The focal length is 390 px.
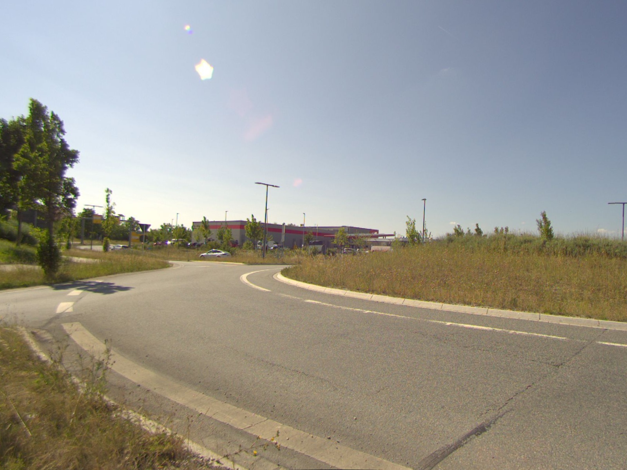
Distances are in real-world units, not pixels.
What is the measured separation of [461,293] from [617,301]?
3466 millimetres

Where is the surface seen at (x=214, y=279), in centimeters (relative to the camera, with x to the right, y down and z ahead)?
(-353, 153, 1414)

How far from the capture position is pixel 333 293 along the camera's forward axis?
10.4 m

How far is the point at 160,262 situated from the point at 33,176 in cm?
930

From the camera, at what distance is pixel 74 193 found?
49.5 feet

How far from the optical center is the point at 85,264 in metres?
18.2

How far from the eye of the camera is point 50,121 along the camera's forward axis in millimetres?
14724

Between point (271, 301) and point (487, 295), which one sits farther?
point (487, 295)

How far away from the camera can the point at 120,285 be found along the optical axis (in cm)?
1186

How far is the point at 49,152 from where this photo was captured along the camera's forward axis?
49.2 feet

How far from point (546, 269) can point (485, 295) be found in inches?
131

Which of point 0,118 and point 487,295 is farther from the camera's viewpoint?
point 0,118

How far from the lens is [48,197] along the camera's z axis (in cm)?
1513

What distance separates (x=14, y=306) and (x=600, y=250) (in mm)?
16250

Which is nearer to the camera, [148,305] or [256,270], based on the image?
[148,305]

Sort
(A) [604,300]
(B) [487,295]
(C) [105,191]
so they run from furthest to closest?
(C) [105,191]
(B) [487,295]
(A) [604,300]

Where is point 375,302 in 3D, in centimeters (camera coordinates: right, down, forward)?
(148, 155, 909)

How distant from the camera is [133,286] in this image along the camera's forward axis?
11.7 meters

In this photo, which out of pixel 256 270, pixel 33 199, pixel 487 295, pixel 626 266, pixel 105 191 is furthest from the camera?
pixel 105 191

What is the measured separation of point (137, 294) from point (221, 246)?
52071 mm

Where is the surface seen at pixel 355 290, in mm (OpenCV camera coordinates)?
(1155, 1451, 10526)

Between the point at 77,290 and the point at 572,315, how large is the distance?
38.3ft

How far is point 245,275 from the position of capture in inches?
615
